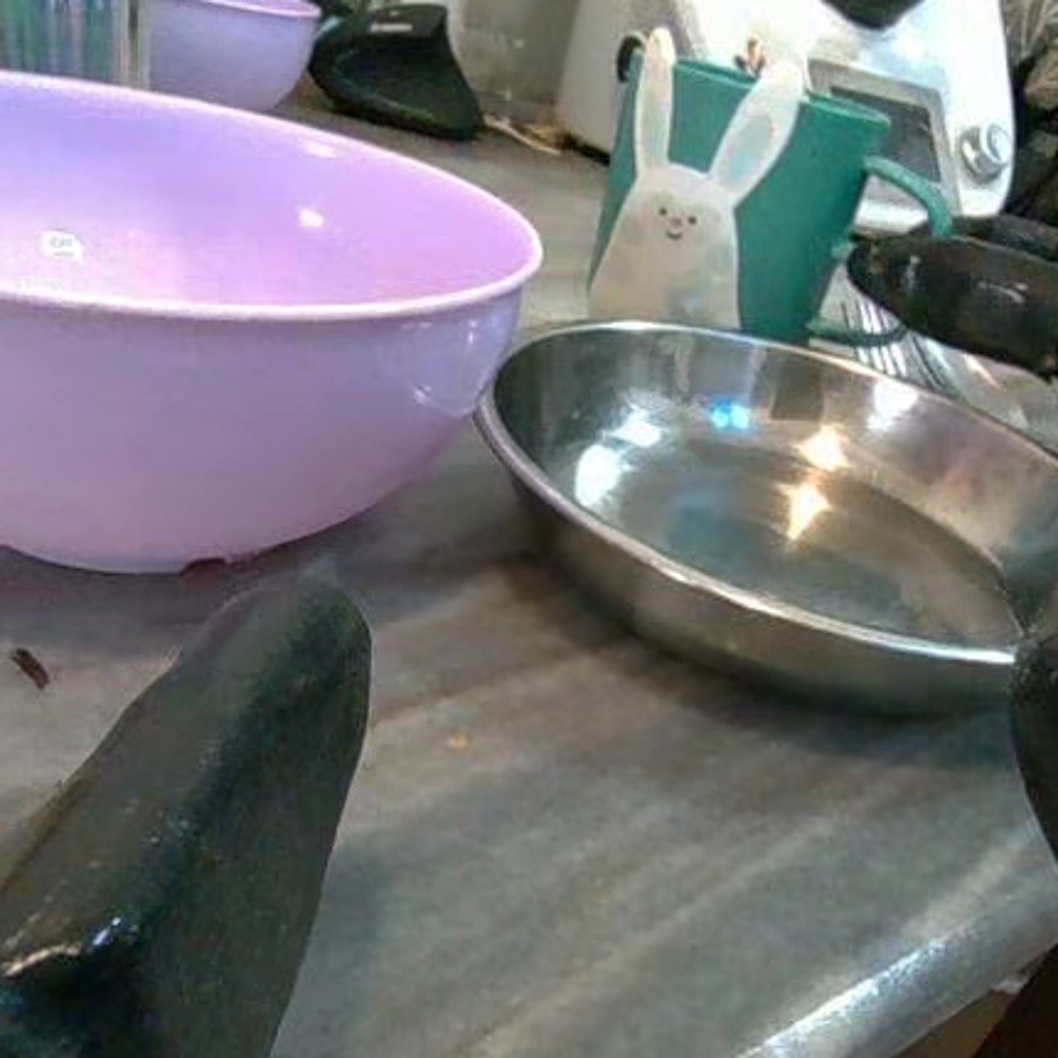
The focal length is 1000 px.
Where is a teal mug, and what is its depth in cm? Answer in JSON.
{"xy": [741, 173], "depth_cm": 27.8}
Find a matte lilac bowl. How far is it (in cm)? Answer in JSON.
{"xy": [146, 330], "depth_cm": 12.4}
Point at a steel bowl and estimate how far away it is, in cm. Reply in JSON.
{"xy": [805, 522], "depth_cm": 25.4}
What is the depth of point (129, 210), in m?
0.222
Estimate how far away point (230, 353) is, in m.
0.130
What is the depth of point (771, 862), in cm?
15.3
